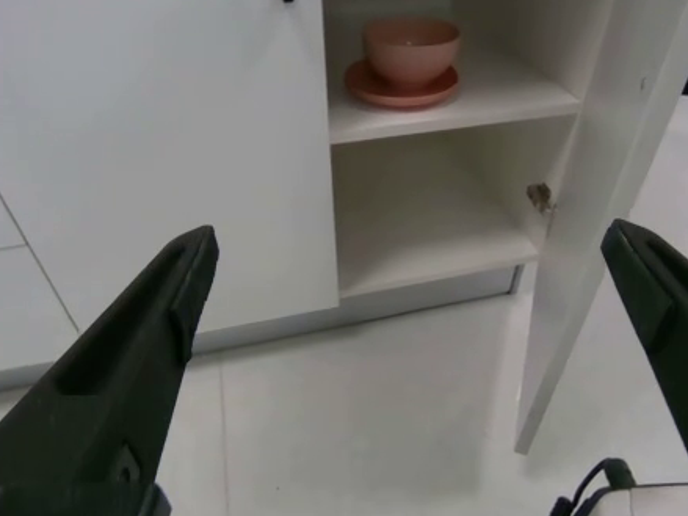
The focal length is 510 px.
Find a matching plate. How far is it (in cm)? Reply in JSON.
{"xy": [403, 90], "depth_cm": 71.1}
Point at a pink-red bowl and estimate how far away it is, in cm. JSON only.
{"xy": [411, 49], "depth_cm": 67.6}
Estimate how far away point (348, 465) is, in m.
0.748
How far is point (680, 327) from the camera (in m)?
0.101
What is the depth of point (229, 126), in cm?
59.5
